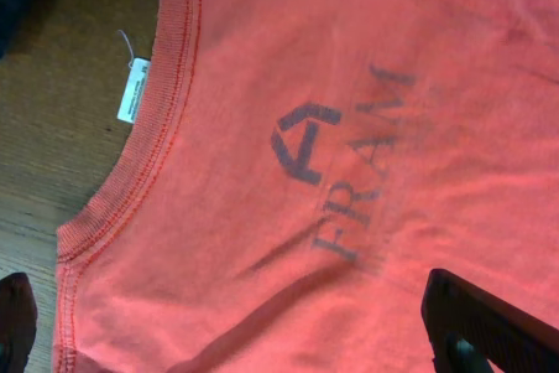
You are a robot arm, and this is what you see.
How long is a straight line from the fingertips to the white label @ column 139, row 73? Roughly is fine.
14 cm

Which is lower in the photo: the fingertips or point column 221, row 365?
point column 221, row 365

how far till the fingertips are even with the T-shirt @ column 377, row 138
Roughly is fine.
11 cm

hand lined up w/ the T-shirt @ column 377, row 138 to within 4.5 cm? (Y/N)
N

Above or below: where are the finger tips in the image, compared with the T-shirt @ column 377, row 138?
below

